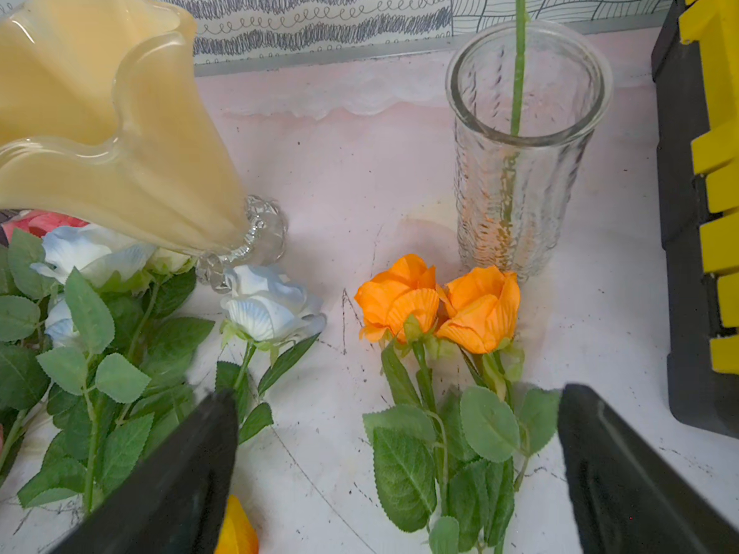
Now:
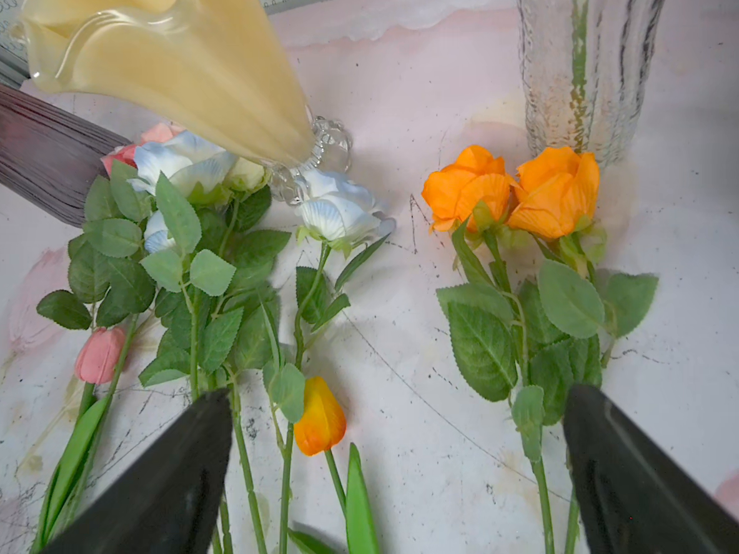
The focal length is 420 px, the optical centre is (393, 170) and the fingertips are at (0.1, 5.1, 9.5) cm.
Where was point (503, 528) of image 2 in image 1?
out of view
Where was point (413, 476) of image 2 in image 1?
out of view
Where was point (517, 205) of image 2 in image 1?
[446, 321]
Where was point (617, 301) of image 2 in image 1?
[531, 419]
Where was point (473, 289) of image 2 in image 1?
[399, 412]
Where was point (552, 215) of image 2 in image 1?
[477, 333]
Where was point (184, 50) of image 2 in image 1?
[117, 174]
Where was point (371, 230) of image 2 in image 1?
[301, 328]
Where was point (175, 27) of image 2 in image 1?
[111, 156]
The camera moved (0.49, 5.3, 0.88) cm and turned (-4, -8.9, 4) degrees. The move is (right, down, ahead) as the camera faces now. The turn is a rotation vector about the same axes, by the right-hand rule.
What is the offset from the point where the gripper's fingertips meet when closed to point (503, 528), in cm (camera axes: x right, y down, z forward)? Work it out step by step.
Match in image 1: out of view, so can't triangulate
Depth by eye: about 25.3 cm
Right of the camera: about 6.7 cm
Down from the camera: about 20.1 cm
From the fingertips = (right, down, depth) - fingertips = (6.7, 20.1, 25.3) - (0.1, 5.1, 9.5) = (6.6, 15.0, 15.8) cm
Would closing now pinch that exact spot? no
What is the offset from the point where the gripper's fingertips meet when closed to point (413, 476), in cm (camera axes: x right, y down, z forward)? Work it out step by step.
Match in image 1: out of view, so can't triangulate
Depth by eye: about 27.9 cm
Right of the camera: about 1.4 cm
Down from the camera: about 19.0 cm
From the fingertips = (right, down, depth) - fingertips = (1.4, 19.0, 27.9) - (0.1, 5.1, 9.5) = (1.3, 13.9, 18.4) cm
Would closing now pinch that exact spot? no
